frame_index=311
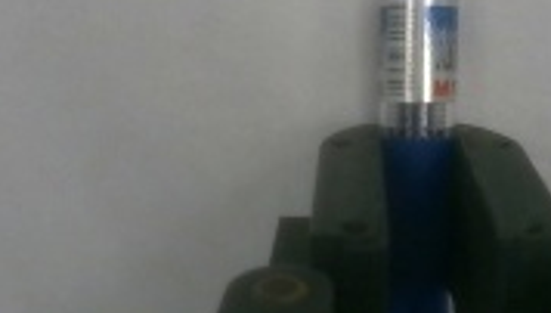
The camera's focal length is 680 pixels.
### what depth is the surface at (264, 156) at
It's 110 mm away.

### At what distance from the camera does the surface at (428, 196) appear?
Its depth is about 86 mm.

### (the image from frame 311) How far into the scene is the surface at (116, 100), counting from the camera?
Looks like 111 mm.

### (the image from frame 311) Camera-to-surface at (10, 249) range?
Close to 116 mm.

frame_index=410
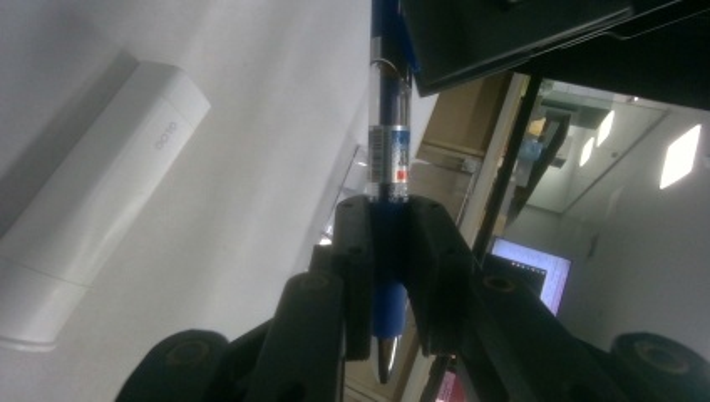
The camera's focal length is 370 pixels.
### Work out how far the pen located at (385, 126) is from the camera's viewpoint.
Close to 83 mm.

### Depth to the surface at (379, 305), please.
About 90 mm.

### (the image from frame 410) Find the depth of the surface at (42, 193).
Roughly 100 mm.

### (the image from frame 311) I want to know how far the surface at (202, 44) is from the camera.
I'd estimate 108 mm.

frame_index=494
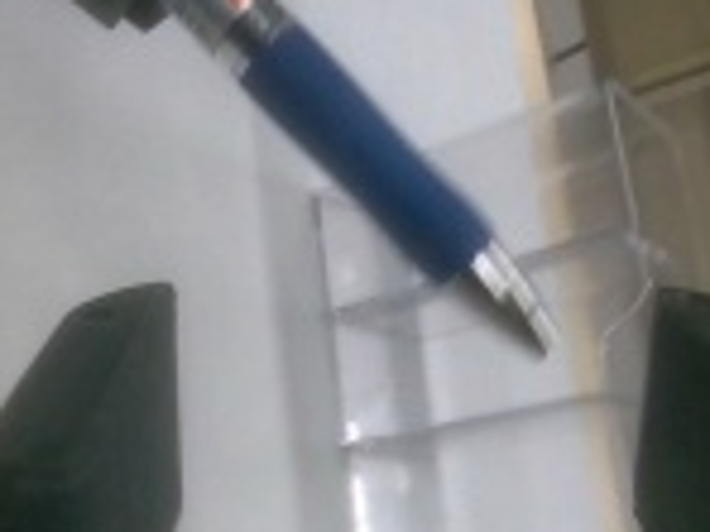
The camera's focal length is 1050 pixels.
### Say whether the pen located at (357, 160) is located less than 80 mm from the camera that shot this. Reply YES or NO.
NO

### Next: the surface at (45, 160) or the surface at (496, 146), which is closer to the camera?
That's the surface at (45, 160).

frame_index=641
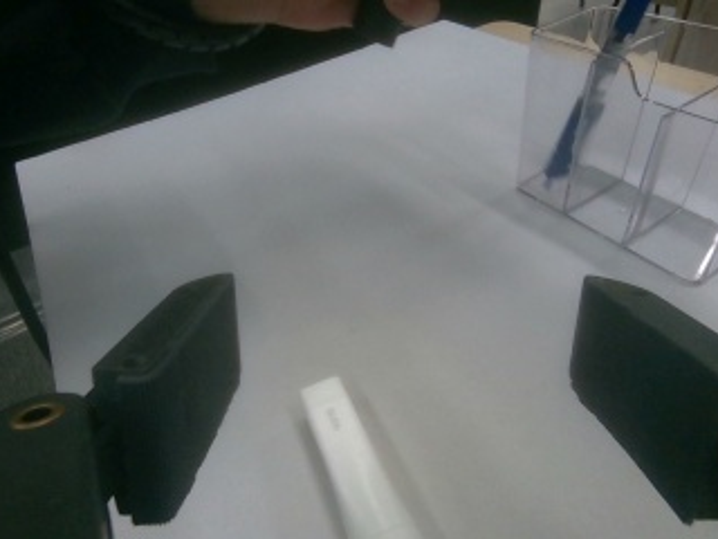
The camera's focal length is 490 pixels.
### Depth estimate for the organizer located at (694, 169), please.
About 220 mm.

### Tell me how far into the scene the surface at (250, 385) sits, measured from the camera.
It's 238 mm away.

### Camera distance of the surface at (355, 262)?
Its depth is about 295 mm.

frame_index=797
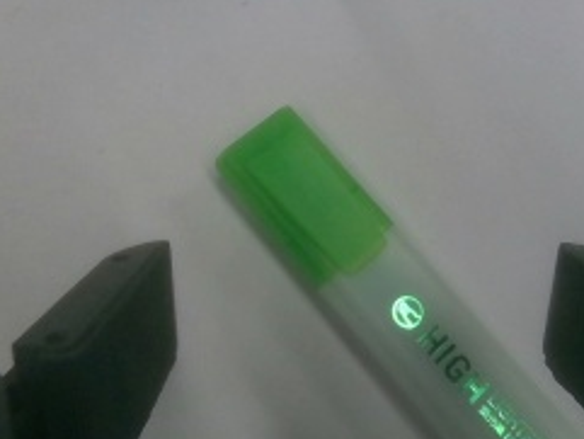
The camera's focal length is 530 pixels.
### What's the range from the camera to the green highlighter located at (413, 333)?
It's roughly 118 mm from the lens.

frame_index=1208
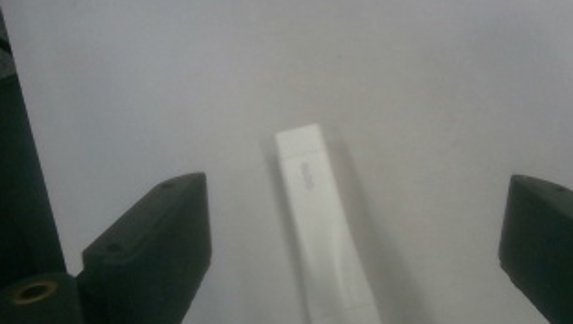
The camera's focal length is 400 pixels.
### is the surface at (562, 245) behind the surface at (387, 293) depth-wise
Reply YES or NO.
NO

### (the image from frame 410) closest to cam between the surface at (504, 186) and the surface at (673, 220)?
It's the surface at (504, 186).

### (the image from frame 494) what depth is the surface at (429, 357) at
Close to 300 mm.

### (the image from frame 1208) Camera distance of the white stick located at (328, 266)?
I'd say 139 mm.

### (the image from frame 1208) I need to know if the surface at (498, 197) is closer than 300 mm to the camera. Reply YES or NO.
YES

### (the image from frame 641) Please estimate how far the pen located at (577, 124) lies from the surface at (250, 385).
Close to 220 mm.

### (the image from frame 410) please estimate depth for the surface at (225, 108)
Around 164 mm.

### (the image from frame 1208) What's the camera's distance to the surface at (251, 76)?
189 mm from the camera.

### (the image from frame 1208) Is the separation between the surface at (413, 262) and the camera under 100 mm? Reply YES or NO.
NO

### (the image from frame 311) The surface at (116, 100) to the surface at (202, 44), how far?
roughly 17 mm

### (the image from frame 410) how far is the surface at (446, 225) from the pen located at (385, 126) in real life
~26 mm

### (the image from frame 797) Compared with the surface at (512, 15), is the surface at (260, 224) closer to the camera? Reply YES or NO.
YES

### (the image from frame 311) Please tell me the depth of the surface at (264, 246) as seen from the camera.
Roughly 112 mm.

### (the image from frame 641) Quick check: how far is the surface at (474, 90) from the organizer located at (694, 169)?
They're about 260 mm apart.

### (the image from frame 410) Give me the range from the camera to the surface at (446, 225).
The surface at (446, 225) sits about 78 mm away.

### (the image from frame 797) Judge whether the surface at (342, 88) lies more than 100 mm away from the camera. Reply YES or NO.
YES

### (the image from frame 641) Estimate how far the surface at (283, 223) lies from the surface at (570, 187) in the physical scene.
About 182 mm, straight-line.

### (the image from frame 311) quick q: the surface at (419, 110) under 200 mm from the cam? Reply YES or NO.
YES

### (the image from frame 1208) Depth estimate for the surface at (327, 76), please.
That's 185 mm.

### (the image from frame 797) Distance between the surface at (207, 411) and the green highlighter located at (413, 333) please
52 mm or so.

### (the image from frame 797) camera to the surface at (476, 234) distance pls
That's 139 mm.

